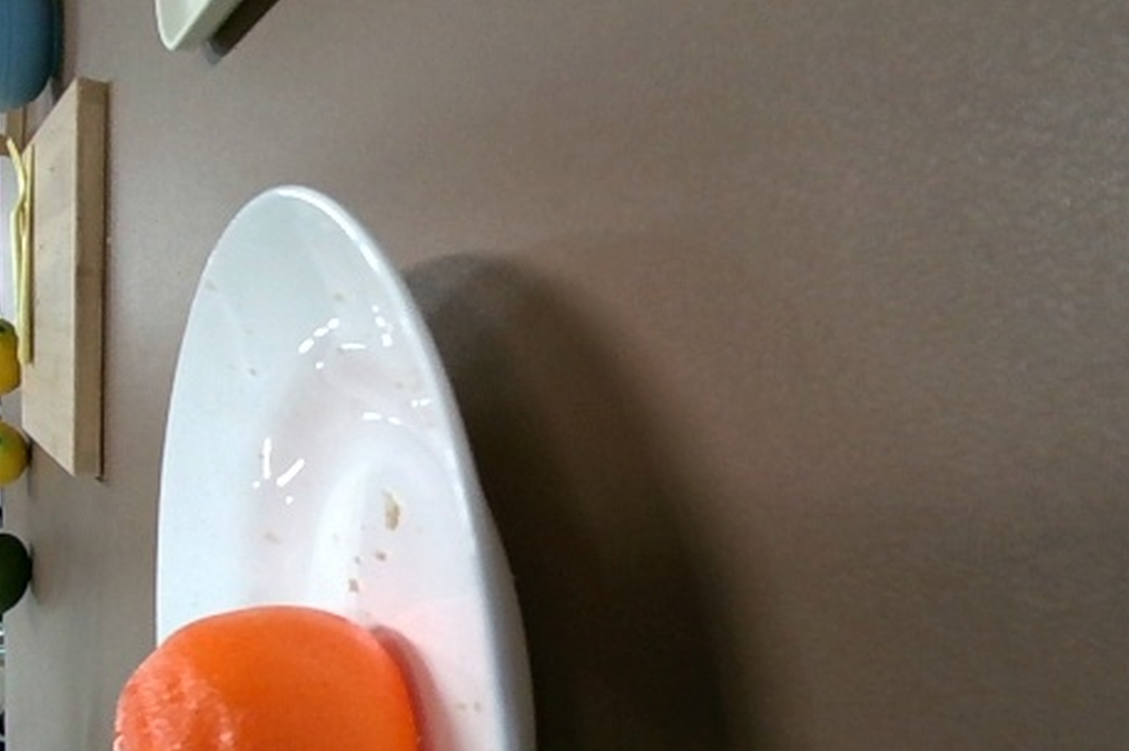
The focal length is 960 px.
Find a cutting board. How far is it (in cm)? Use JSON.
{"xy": [60, 396], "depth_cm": 64.0}
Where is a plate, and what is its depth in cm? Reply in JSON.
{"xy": [317, 470], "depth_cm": 25.5}
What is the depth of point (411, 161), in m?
0.234
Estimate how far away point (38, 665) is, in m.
0.930
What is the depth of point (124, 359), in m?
0.539
